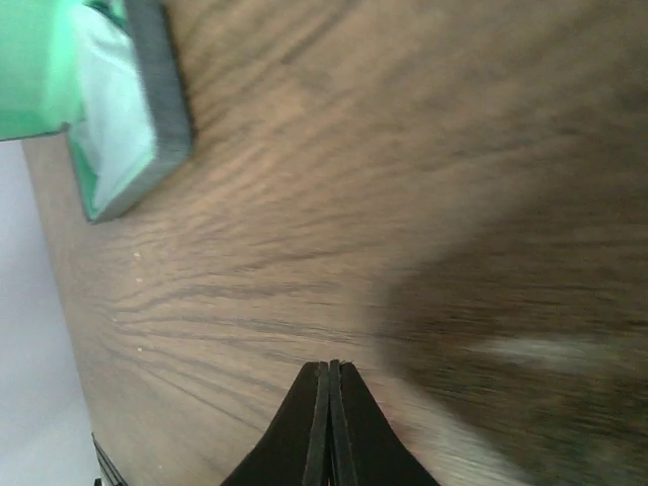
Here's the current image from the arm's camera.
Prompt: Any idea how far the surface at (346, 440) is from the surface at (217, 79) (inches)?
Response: 5 in

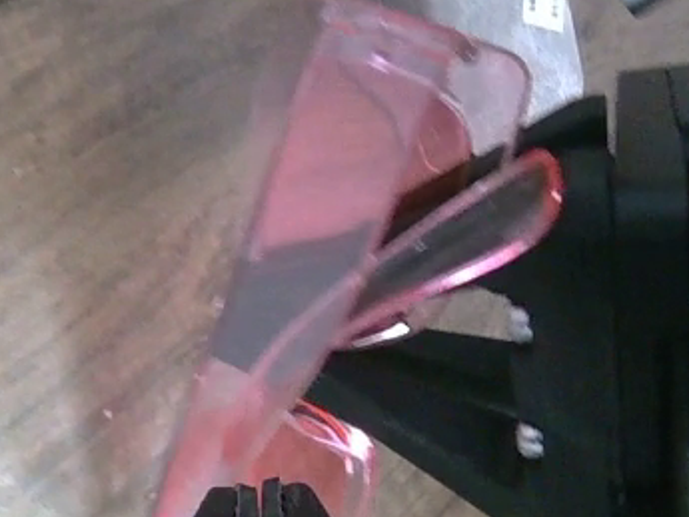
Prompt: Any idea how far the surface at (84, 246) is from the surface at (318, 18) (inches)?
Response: 4 in

